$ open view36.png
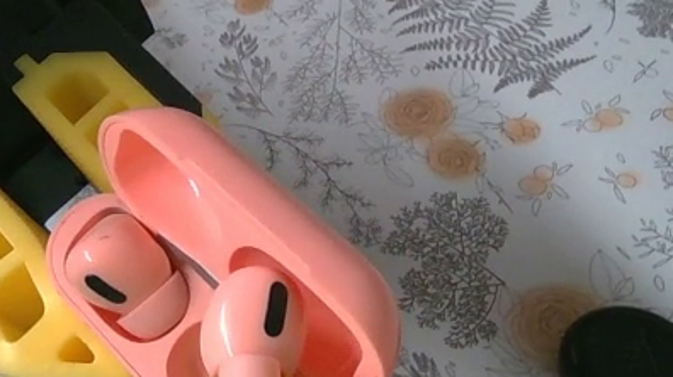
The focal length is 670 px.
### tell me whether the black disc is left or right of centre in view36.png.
Right.

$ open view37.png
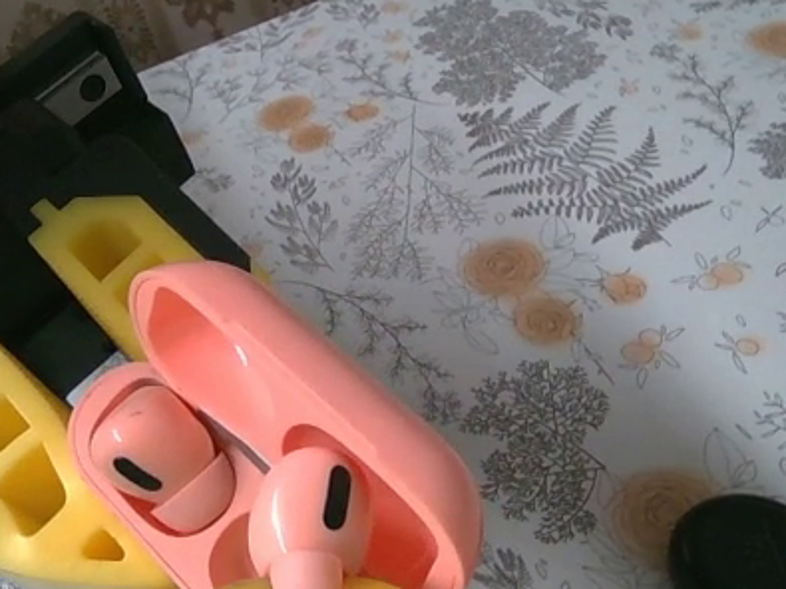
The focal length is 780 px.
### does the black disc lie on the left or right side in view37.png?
Right.

